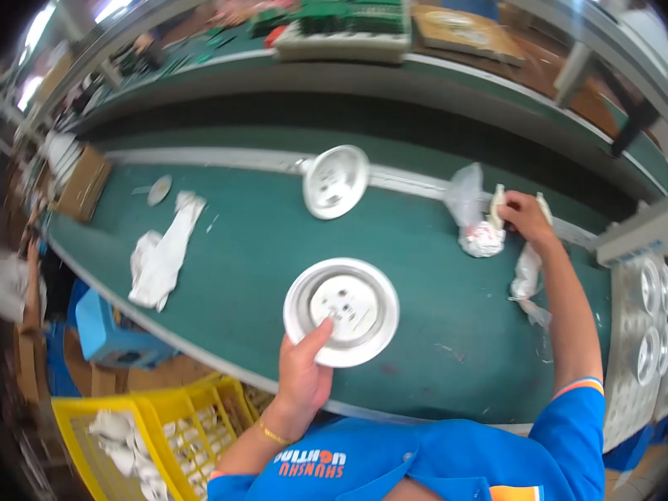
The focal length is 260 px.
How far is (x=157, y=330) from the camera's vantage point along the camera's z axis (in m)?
0.404

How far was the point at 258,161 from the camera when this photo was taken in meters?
0.477

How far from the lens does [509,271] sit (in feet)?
1.205

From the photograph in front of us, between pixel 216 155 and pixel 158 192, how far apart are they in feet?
0.557

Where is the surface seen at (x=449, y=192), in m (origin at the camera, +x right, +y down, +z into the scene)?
(0.176, -0.090, 0.359)

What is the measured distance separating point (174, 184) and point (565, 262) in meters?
0.764

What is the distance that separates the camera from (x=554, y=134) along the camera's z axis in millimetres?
448

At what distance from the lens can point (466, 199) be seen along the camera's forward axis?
1.102 feet

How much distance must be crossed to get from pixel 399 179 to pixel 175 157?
20.82 inches

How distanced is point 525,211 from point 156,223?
71.8 cm

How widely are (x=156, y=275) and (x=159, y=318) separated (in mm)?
86

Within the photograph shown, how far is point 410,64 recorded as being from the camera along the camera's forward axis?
1.641 feet

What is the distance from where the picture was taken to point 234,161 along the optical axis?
489mm

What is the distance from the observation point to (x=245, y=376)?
38.2 centimetres

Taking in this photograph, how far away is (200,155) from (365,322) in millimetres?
512

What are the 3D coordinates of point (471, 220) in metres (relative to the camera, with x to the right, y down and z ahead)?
(0.201, -0.044, 0.336)

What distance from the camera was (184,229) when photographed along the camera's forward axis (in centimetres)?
45.8

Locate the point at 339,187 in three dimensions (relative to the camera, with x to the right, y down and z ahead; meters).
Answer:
(0.009, -0.107, 0.425)
